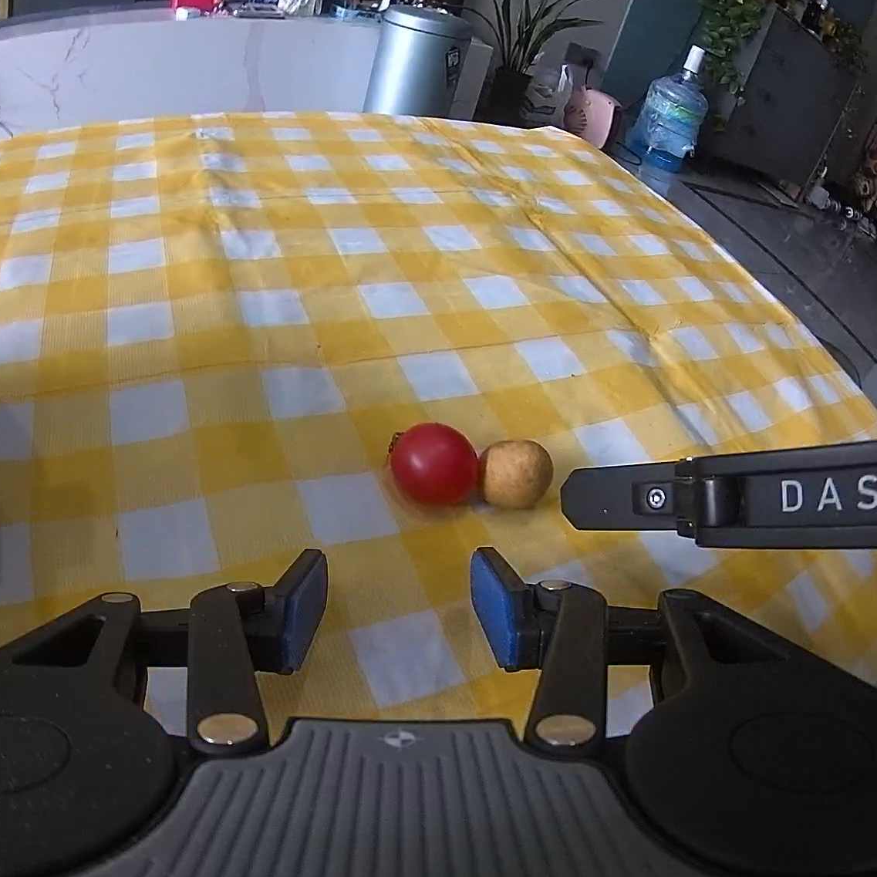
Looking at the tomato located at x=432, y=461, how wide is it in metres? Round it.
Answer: 0.03 meters
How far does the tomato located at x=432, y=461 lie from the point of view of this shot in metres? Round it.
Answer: 0.20 meters
